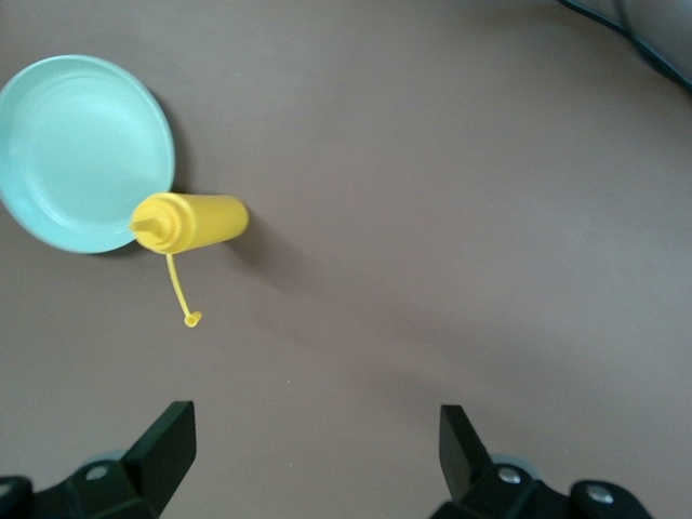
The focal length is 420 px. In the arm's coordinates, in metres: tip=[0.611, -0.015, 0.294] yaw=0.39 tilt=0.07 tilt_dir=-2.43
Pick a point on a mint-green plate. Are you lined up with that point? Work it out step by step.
Mint-green plate: pixel (88, 150)
Where the gripper would land: (355, 279)
Offset right in the image: about -0.286 m
Offset up in the image: about 0.140 m
Image right, in the arm's axes = (cos(yaw), sin(yaw)) = (cos(0.39), sin(0.39)) = (0.925, 0.380)
Image up, in the arm's axes = (-sin(yaw), cos(yaw)) = (-0.380, 0.925)
Move = offset right * image right + offset up * image up = -0.286 * (0.925, 0.380) + 0.140 * (-0.380, 0.925) = (-0.318, 0.021) m
Goal = tip + move = (0.611, -0.015) + (-0.318, 0.021) = (0.293, 0.006) m
Distance to move = sqrt((-0.318)^2 + 0.021^2) = 0.319 m
Lined up (within 0.02 m)? 0.319 >= 0.02, so no
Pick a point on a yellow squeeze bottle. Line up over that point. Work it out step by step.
Yellow squeeze bottle: pixel (171, 224)
Where the gripper would land: (355, 279)
Offset right in the image: about -0.128 m
Offset up in the image: about 0.068 m
Image right, in the arm's axes = (cos(yaw), sin(yaw)) = (cos(0.39), sin(0.39)) = (0.925, 0.380)
Image up, in the arm's axes = (-sin(yaw), cos(yaw)) = (-0.380, 0.925)
Move = offset right * image right + offset up * image up = -0.128 * (0.925, 0.380) + 0.068 * (-0.380, 0.925) = (-0.144, 0.014) m
Goal = tip + move = (0.611, -0.015) + (-0.144, 0.014) = (0.467, -0.001) m
Distance to move = sqrt((-0.144)^2 + 0.014^2) = 0.145 m
Lined up before moving (within 0.02 m)? 0.145 >= 0.02, so no
